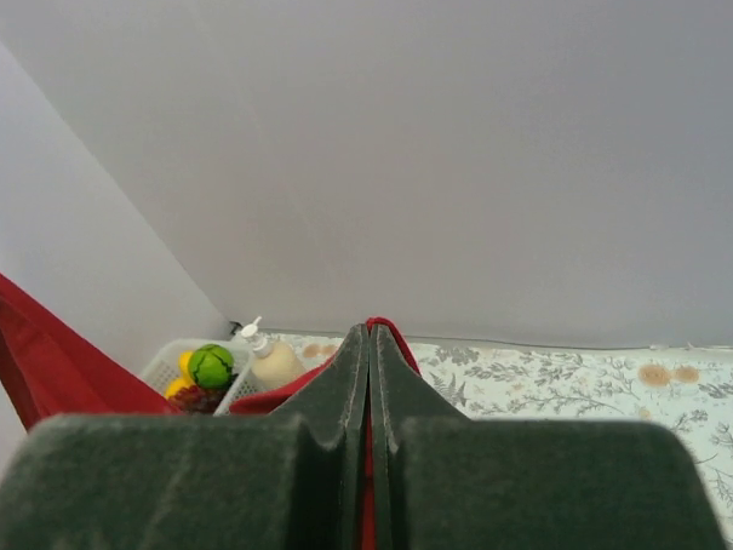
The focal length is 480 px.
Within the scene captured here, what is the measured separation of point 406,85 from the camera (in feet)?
1.916

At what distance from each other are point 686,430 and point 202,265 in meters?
0.917

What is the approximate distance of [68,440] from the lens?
3.4 centimetres

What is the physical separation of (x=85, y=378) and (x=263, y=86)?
18.60 inches

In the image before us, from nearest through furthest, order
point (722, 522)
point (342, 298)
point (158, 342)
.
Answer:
1. point (722, 522)
2. point (342, 298)
3. point (158, 342)

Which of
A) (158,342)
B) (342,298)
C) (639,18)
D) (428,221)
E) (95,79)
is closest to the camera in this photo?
(639,18)

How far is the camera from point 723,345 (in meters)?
0.672

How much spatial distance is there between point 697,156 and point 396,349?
0.551 m

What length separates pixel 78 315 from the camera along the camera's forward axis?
87.4cm

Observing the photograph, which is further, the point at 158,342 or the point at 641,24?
the point at 158,342

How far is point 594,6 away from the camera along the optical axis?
454mm

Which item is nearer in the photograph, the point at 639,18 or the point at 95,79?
the point at 639,18

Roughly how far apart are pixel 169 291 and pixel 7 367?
0.718m

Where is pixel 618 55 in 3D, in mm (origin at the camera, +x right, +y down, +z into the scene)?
(256, -223, 474)

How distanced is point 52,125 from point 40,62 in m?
0.102

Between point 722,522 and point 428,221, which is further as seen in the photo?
point 428,221

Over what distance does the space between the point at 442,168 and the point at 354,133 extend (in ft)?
0.433

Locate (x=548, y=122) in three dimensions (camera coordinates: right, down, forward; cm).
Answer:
(21.2, -17.7, 54.9)

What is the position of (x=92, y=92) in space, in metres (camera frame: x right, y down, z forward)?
(-0.454, -0.302, 0.789)

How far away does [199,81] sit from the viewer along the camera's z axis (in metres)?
0.697

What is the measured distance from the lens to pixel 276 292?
1.011 meters

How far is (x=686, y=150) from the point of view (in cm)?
51.2

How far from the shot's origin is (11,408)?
0.782 metres
